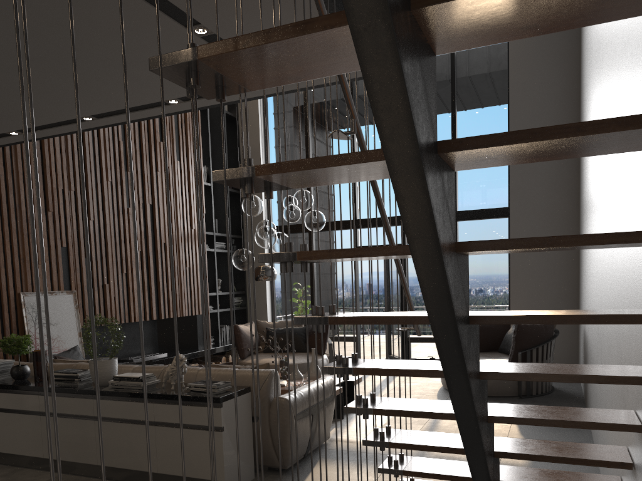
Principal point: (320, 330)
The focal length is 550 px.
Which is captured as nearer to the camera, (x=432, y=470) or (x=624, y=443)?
(x=624, y=443)

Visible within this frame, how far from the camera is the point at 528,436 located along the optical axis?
496 cm

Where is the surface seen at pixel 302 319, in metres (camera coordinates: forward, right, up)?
(2.00, -0.07, 0.04)

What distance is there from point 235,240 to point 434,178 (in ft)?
30.5

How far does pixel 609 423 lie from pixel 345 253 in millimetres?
1235

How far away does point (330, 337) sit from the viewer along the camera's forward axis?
993cm

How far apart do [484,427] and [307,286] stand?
26.7 ft

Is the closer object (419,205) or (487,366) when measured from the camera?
(419,205)

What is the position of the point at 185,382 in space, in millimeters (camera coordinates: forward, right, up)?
(4305, -1060, -413)

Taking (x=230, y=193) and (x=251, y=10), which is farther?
(x=230, y=193)

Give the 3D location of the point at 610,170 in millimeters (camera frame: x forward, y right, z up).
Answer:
(3312, 1746, 961)

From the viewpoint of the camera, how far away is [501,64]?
334 inches

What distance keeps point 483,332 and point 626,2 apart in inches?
266

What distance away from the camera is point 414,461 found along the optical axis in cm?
304

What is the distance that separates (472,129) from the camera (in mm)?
8736

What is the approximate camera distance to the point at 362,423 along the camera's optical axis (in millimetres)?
5533

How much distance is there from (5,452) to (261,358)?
3.65m

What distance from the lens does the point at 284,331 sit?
8301 mm

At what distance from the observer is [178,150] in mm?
8235

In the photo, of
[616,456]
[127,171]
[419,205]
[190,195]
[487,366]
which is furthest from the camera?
[190,195]

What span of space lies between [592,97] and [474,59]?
167 inches

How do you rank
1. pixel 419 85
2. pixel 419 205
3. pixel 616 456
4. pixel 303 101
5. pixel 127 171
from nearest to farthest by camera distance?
pixel 419 85 → pixel 419 205 → pixel 616 456 → pixel 127 171 → pixel 303 101

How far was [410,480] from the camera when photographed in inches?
130
